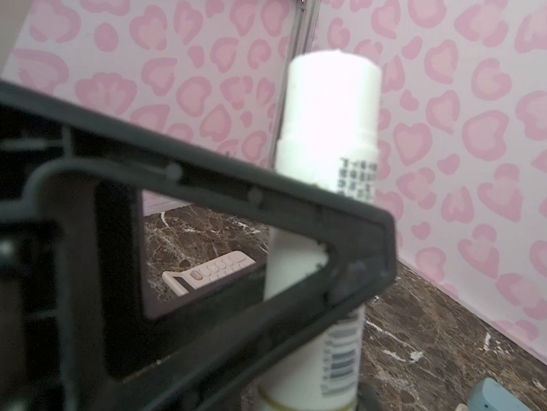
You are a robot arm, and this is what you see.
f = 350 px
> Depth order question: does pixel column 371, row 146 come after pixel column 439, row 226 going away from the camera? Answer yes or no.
no
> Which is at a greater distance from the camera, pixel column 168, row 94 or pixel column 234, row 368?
pixel column 168, row 94
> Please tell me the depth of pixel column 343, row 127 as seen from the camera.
75 mm
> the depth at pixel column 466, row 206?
560 mm
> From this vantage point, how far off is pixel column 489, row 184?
529 mm
